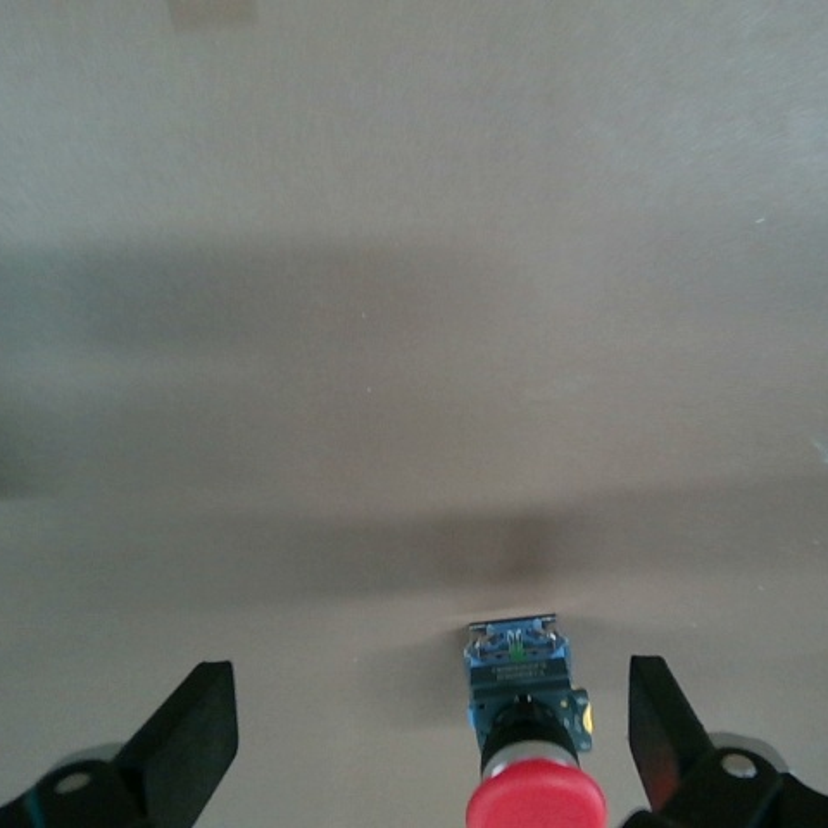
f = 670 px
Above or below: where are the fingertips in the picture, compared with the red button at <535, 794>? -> Above.
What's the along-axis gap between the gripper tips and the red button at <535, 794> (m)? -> 0.010 m.
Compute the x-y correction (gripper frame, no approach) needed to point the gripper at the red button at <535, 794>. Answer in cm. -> 2.6 cm right / 3.8 cm down.
